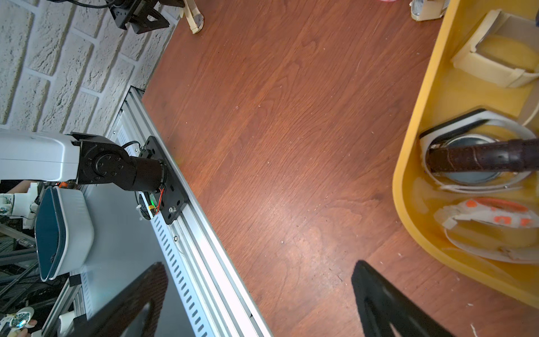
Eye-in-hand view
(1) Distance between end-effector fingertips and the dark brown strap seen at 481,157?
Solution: 15 cm.
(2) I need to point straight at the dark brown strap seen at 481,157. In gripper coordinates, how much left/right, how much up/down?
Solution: Right 14 cm; up 4 cm.
